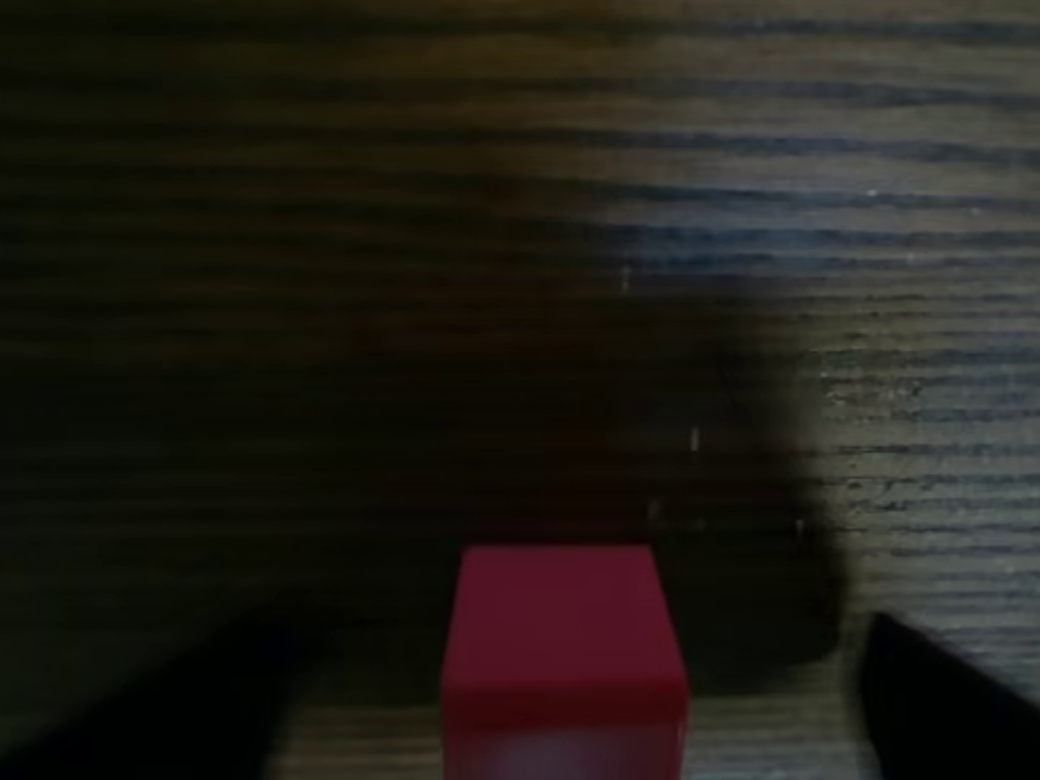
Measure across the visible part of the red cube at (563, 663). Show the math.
Actual size ≈ 2.5 cm
Opposite edges: (443, 663), (681, 663)
Size in the image = 681 - 443 = 238 px
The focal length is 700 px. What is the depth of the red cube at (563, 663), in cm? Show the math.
Depth = focal length · actual size / size in the image = 700 · 2.5 / 238 = 7.4 cm
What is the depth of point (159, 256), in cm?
8.4
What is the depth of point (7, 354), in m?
0.087
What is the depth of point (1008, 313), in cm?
8.9
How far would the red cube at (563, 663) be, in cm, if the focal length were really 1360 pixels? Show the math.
Depth = focal length · actual size / size in the image = 1360 · 2.5 / 238 = 14.3 cm
